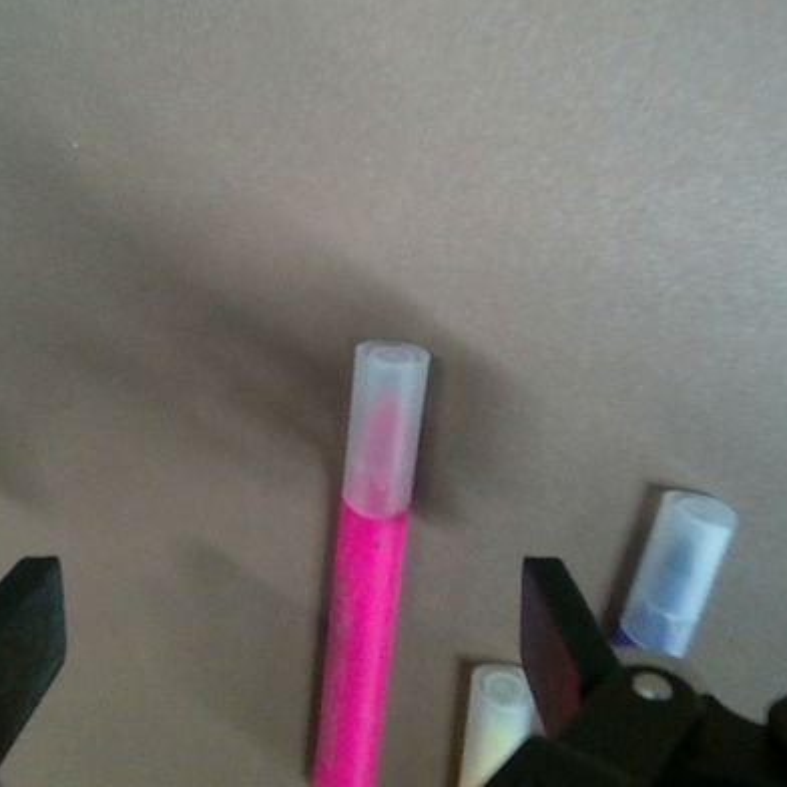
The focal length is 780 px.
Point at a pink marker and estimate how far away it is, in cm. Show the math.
Pixel: (388, 390)
Edges: (336, 562), (400, 569)
Span in the image = sqrt((400 - 336)**2 + (569 - 562)**2) = 64 px
Real span ~ 1.4 cm
Depth = focal length * real span / span in the image = 780 * 1.4 / 64 = 17.1 cm
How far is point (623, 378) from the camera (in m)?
0.164
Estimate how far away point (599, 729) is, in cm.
9.5
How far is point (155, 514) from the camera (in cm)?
18.1
